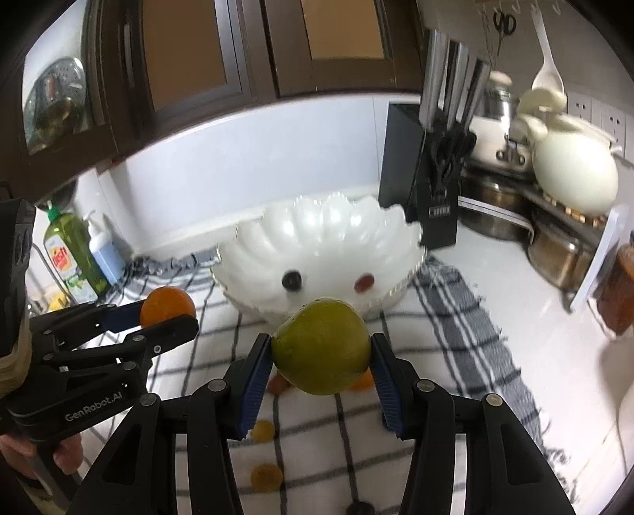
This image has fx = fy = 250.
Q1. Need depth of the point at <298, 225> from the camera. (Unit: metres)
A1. 0.427

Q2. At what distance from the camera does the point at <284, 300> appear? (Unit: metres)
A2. 0.314

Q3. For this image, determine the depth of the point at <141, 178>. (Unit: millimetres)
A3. 381

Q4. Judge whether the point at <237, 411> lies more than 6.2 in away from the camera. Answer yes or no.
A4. no

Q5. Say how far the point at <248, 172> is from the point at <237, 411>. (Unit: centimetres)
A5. 44.0

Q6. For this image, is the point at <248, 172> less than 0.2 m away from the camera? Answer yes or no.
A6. no

